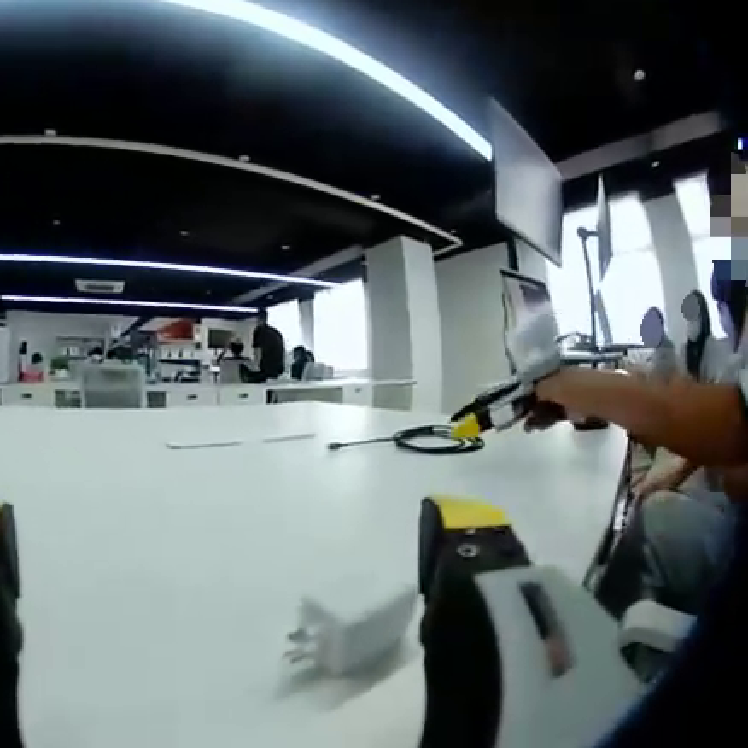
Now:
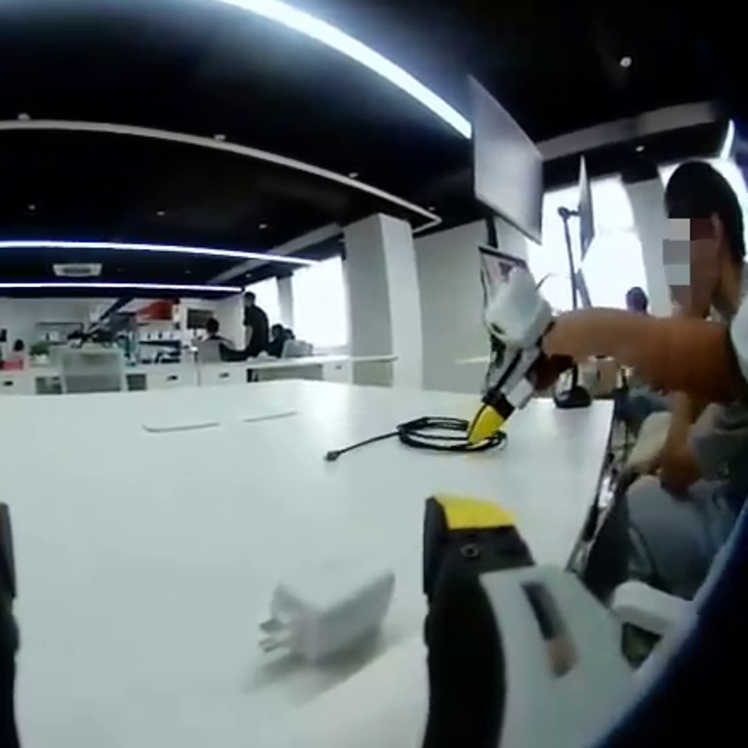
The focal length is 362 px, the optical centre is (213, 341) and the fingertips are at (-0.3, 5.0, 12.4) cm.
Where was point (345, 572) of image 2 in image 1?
[365, 589]
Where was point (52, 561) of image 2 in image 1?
[63, 567]
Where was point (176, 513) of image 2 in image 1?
[195, 528]
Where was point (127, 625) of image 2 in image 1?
[143, 635]
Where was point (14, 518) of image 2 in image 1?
[18, 519]
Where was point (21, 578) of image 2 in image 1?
[25, 578]
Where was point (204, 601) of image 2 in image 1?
[225, 614]
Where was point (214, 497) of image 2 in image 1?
[233, 514]
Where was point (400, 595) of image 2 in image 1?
[420, 611]
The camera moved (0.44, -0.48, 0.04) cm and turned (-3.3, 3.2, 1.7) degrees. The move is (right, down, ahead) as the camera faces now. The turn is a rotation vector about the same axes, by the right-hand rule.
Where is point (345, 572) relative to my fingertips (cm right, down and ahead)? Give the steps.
In image 1: (365, 589)
Lens distortion: too large to triangulate
Depth ≈ 12.3 cm
Right of the camera ≈ 5.6 cm
Down from the camera ≈ 9.8 cm
Offset = (right, down, depth) - fingertips = (5.6, 9.8, 12.3) - (-0.3, 5.0, 12.4) = (5.9, 4.8, -0.1) cm
Between the fingers? no
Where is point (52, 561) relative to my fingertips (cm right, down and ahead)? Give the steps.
In image 1: (63, 567)
Lens distortion: too large to triangulate
Depth ≈ 18.7 cm
Right of the camera ≈ -10.6 cm
Down from the camera ≈ 14.4 cm
Offset = (right, down, depth) - fingertips = (-10.6, 14.4, 18.7) - (-0.3, 5.0, 12.4) = (-10.3, 9.4, 6.3) cm
Between the fingers? no
